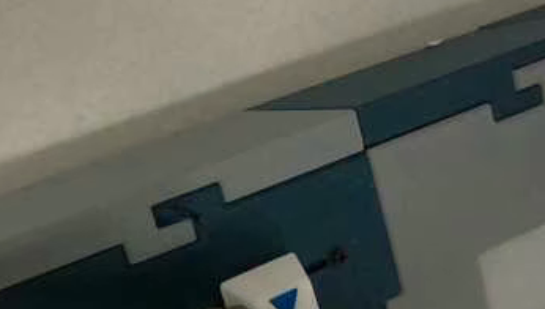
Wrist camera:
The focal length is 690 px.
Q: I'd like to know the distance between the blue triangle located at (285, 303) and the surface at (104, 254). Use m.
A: 0.041 meters
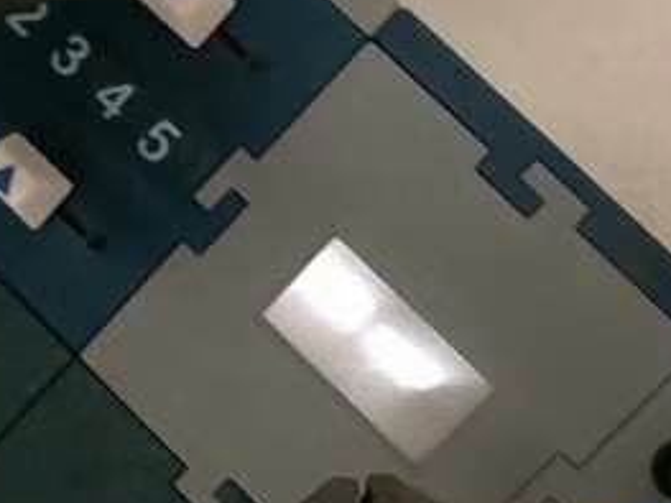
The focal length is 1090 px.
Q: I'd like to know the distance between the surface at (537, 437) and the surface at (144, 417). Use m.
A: 0.089 meters
